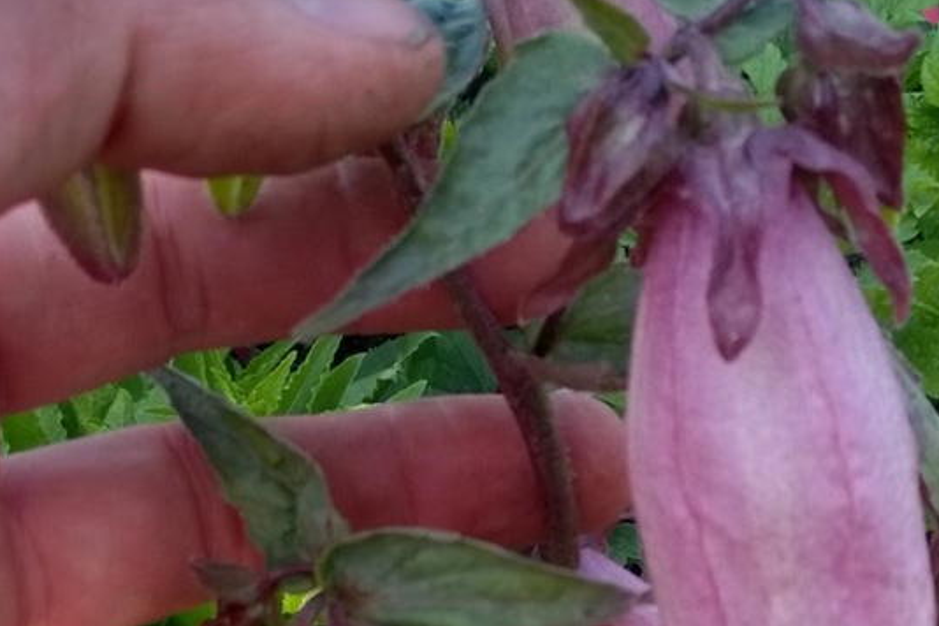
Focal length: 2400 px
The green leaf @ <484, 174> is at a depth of 216 mm.
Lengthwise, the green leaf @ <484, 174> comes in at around 37 mm.
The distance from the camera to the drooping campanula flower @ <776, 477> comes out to 220 mm.
